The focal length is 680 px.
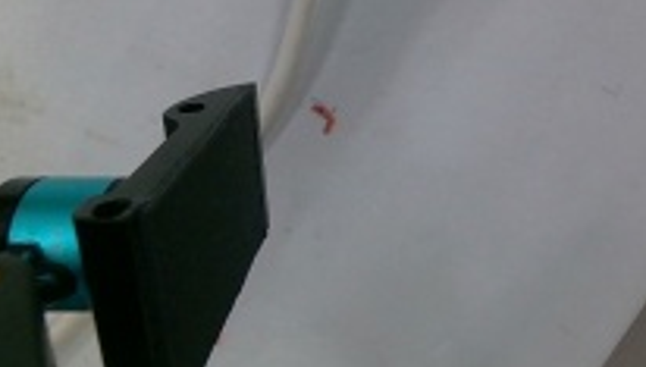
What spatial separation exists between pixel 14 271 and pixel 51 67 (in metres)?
0.183

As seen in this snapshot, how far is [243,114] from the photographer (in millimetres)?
106

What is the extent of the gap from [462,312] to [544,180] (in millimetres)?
61

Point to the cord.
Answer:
[299,10]

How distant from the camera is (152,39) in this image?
0.770 ft

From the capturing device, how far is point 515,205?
24.6 cm

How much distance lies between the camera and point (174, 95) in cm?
24.1

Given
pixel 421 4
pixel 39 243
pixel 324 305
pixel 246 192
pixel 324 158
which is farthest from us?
pixel 324 305

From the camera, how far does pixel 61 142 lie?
250mm

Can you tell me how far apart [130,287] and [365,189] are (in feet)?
0.573

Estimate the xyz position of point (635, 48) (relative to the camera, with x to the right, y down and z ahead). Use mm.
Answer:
(109, -47, 222)

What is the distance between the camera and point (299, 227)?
0.255 meters

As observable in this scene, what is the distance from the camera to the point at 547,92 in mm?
230

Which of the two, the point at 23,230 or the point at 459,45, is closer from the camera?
the point at 23,230

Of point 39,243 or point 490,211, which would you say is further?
point 490,211

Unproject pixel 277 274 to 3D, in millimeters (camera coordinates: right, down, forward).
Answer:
(-15, 33, 262)

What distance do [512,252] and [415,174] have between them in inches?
1.92

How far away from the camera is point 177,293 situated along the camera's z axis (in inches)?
3.28
